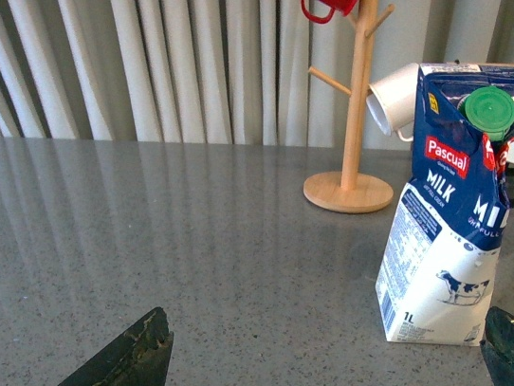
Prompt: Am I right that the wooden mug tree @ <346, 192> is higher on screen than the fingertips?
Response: yes

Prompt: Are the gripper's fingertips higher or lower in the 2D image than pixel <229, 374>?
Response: higher

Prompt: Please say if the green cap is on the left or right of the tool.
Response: right

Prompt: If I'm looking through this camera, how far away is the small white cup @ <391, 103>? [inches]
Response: about 18in

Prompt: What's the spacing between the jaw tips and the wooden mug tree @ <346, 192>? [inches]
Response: about 17in

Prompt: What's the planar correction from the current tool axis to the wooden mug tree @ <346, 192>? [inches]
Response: right by 3in / down by 6in

